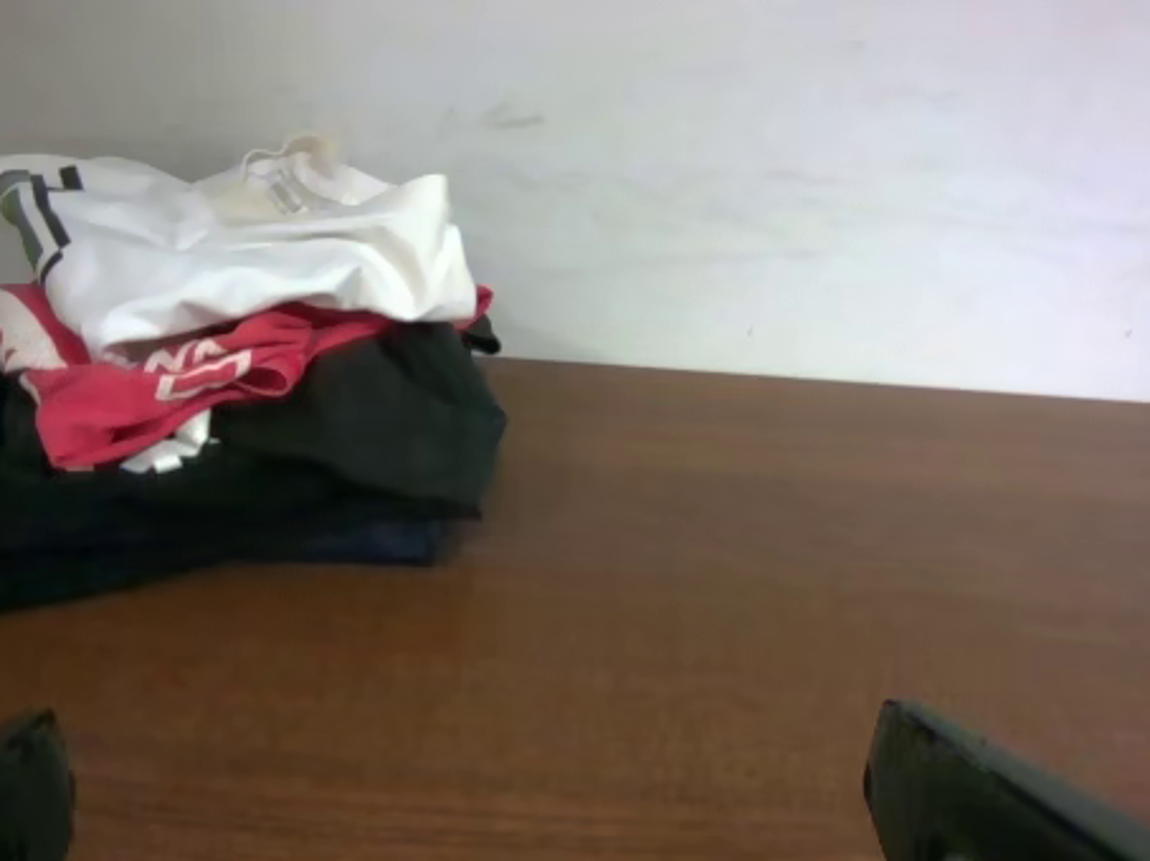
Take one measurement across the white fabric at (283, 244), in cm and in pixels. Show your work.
True size ≈ 20.2 cm
Edges: (38, 257), (458, 235)
Apparent size = sqrt((458 - 38)^2 + (257 - 235)^2) = 421 px
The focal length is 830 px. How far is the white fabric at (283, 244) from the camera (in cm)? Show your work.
Depth = focal length * true size / apparent size = 830 * 20.2 / 421 = 39.8 cm
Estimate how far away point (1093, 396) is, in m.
0.608
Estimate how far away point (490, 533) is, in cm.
43.1
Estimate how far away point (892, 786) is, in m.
0.091
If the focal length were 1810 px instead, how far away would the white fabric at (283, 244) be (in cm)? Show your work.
Depth = focal length * true size / apparent size = 1810 * 20.2 / 421 = 86.8 cm
